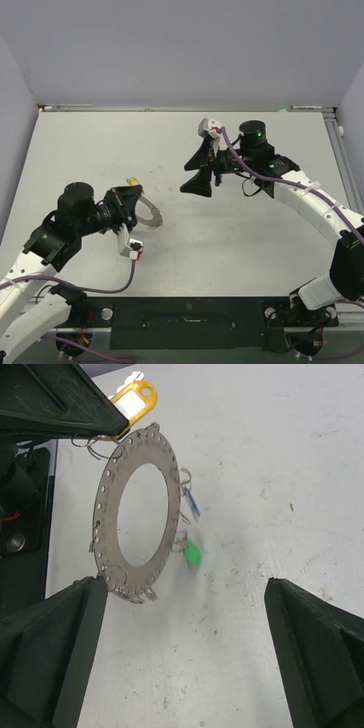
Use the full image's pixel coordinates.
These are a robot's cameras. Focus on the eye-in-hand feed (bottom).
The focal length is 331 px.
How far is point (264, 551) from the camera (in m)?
0.403
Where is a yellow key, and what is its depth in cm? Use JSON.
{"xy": [133, 400], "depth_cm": 20.4}
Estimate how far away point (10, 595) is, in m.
0.454
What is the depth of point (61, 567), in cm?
46.0
